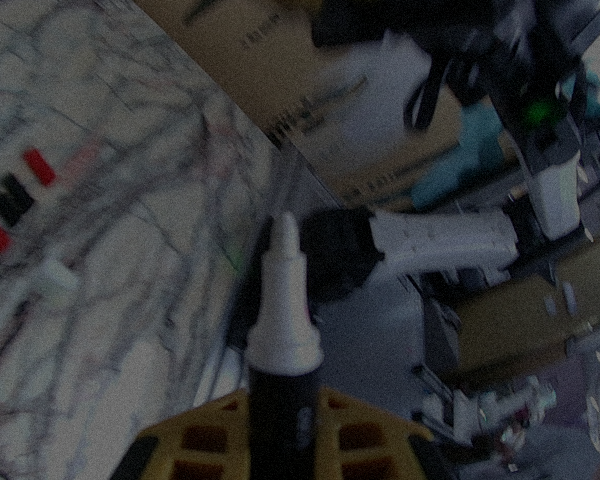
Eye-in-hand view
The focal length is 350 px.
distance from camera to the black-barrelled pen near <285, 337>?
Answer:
Roughly 2.1 inches.
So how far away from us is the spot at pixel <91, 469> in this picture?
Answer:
Roughly 6.9 inches from the viewpoint.
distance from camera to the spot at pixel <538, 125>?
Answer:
The depth is 6.5 inches.
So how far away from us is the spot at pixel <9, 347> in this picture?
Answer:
I'd estimate 6.6 inches.
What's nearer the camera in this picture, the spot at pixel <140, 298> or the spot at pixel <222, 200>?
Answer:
The spot at pixel <140, 298>.
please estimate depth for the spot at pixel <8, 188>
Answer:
Its depth is about 7.7 inches.
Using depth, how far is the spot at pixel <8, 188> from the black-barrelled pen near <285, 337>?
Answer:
Approximately 10.9 inches.
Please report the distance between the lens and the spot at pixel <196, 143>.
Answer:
That's 16.4 inches.
